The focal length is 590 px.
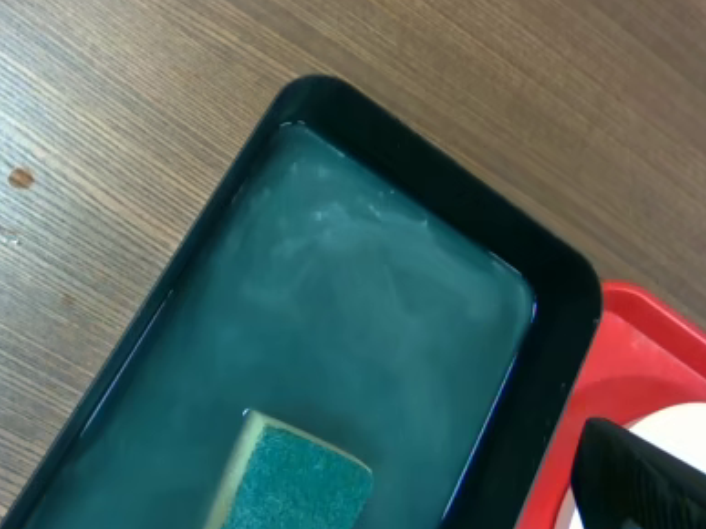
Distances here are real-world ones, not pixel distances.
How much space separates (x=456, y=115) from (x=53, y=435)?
0.838 feet

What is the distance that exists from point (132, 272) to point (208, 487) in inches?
3.92

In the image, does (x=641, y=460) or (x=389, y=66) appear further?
(x=389, y=66)

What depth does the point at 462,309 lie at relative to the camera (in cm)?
31.3

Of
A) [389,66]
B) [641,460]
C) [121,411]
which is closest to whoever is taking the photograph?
[641,460]

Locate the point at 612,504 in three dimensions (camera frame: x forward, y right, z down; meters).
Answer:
(0.090, 0.037, 0.034)

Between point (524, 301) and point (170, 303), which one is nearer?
point (170, 303)

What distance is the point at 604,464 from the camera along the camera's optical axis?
0.303 feet

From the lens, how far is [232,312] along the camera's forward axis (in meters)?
0.267

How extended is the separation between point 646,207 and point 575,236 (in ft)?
0.189

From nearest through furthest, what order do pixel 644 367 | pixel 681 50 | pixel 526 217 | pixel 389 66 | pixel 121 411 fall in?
1. pixel 121 411
2. pixel 526 217
3. pixel 389 66
4. pixel 644 367
5. pixel 681 50

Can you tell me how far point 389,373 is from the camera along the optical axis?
0.293 meters

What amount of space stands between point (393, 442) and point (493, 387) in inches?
2.44

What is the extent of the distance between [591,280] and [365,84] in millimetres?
149

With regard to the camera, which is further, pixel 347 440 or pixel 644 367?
pixel 644 367

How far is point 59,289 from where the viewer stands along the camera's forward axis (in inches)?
9.48

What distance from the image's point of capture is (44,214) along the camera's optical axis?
0.242 m

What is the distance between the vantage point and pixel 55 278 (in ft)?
0.790

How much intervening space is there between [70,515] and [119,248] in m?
0.112

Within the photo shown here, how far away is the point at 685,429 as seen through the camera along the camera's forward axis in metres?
0.355

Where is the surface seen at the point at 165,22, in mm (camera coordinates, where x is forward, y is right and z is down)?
(273, -91, -117)

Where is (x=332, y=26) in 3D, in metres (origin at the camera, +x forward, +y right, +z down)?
(0.309, -0.011, -0.126)

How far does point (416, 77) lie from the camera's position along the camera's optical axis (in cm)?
32.5
